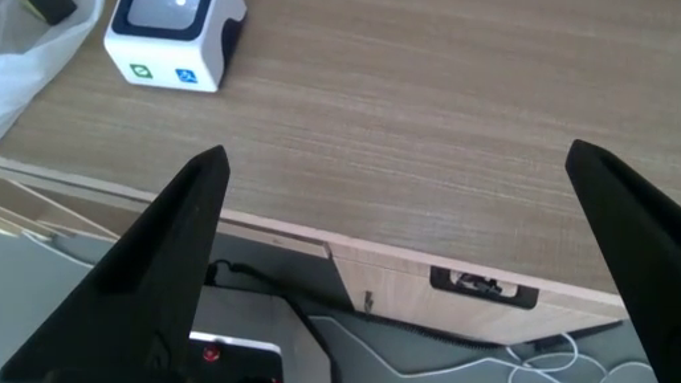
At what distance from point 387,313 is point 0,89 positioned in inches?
27.75

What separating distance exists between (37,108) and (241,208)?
24.1 centimetres

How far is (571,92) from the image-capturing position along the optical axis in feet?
1.367

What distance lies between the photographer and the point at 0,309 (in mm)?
1115

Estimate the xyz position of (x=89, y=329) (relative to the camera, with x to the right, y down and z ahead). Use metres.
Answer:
(-0.040, 0.022, 0.071)

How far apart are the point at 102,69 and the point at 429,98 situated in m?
0.338

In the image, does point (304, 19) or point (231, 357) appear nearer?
point (304, 19)

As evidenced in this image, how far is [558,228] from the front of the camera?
0.369 m

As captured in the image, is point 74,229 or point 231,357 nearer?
point 231,357

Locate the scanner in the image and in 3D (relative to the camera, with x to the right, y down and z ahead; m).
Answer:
(174,40), at (-0.148, -0.135, 0.388)

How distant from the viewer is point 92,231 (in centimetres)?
109.3

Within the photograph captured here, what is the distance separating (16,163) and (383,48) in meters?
0.376

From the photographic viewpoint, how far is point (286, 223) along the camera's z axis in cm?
38.5

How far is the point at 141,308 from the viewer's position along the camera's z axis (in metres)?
0.076

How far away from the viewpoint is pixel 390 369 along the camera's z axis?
3.362 ft

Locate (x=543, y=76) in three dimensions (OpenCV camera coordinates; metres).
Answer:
(0.206, -0.117, 0.425)

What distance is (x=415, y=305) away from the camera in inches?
28.26
